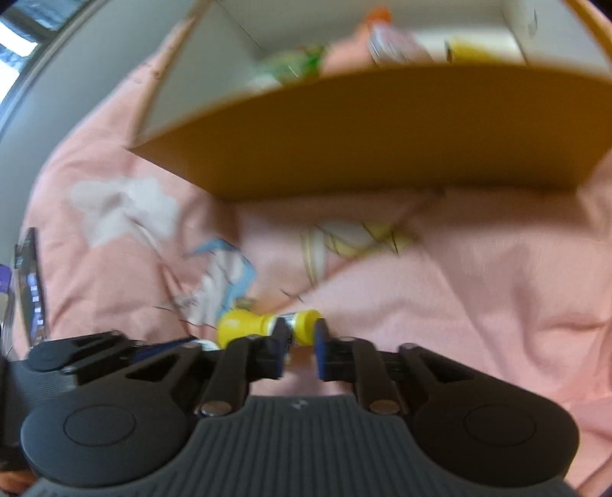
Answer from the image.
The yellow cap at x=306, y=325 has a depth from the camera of 13 centimetres.
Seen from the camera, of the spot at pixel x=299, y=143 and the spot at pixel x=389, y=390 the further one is the spot at pixel x=299, y=143.
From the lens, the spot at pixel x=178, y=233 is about 24 centimetres away.
